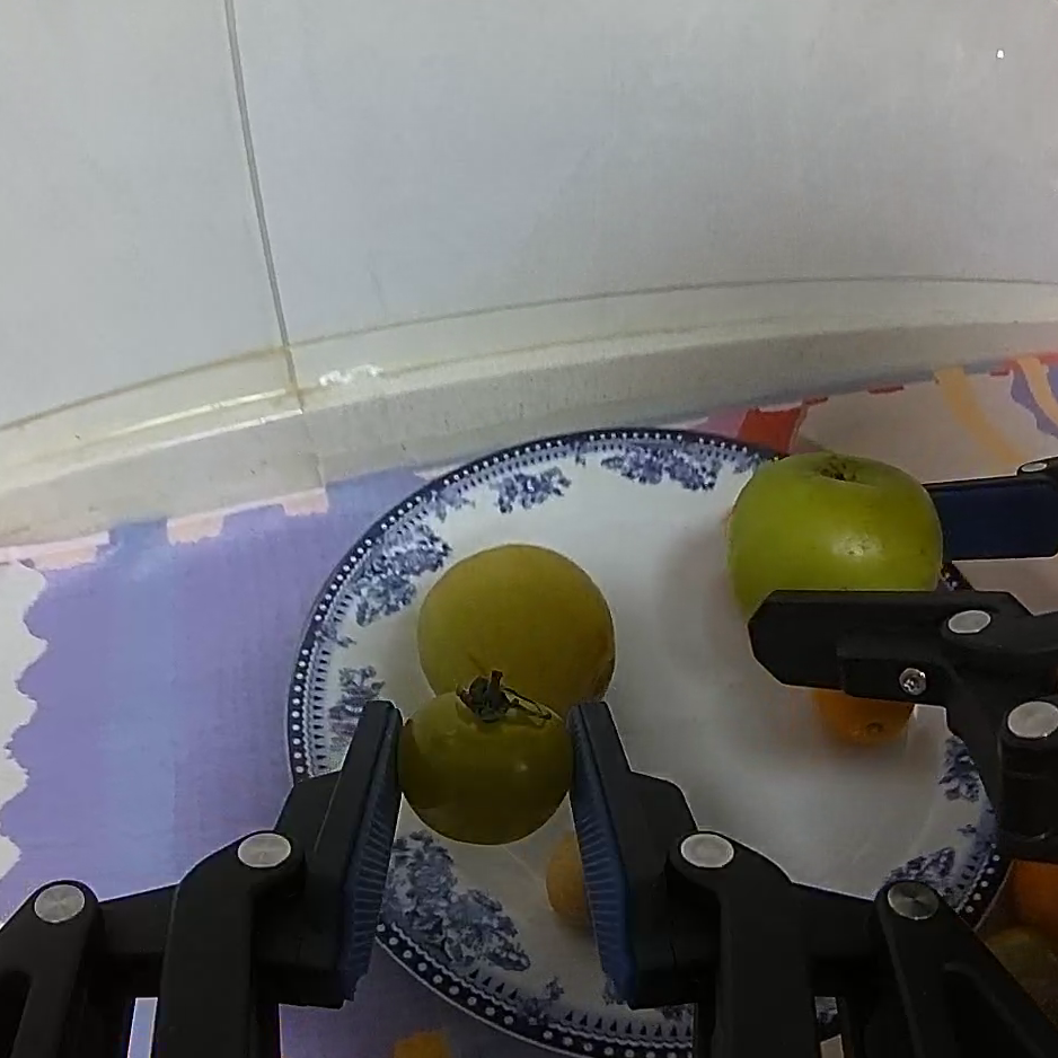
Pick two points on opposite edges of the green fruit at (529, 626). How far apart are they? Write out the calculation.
Real span ≈ 4.8 cm
Opposite edges: (421, 605), (613, 643)
Apparent span = √((613 - 421)² + (643 - 605)²) = 196 px
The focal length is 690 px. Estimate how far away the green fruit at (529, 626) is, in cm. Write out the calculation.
Distance from the camera = focal length × real span / apparent span = 690 × 4.8 / 196 = 16.9 cm
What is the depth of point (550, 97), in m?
0.196
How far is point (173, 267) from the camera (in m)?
0.201
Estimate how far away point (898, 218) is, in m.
0.258
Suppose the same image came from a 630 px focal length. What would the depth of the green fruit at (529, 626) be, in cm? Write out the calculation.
Distance from the camera = focal length × real span / apparent span = 630 × 4.8 / 196 = 15.4 cm
